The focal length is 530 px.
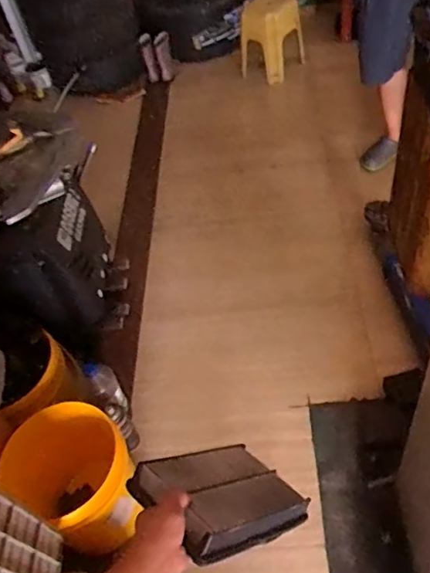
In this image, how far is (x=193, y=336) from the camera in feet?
6.615

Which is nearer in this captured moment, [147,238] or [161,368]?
[161,368]

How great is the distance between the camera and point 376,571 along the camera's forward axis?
53.44 inches

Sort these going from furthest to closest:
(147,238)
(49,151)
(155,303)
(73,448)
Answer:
(147,238), (155,303), (49,151), (73,448)

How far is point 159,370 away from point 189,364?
0.360 ft

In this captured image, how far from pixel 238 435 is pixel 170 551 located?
1054mm

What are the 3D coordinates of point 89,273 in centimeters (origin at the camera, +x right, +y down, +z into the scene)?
(-44.0, -4.6, 190.1)

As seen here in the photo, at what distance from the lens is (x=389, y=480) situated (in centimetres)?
148.2

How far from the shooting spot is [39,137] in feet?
5.451

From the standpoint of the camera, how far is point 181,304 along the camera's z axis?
2.098 m

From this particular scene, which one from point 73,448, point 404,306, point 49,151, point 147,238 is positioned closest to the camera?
point 73,448

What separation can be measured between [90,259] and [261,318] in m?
0.677

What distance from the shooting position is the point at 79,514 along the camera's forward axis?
1219mm

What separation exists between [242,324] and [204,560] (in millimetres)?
1378

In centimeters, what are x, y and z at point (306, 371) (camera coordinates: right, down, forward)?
(32.3, 30.2, 187.3)

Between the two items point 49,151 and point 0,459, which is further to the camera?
point 49,151

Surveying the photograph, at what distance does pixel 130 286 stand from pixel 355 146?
1.311m

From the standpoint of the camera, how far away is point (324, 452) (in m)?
1.599

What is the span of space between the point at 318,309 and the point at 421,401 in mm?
979

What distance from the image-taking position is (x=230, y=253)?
2364 millimetres

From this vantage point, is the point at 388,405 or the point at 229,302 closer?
the point at 388,405

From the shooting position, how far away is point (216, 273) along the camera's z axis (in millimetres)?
2225

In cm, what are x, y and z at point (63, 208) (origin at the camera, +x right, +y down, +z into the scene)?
(-49.3, -25.4, 175.6)
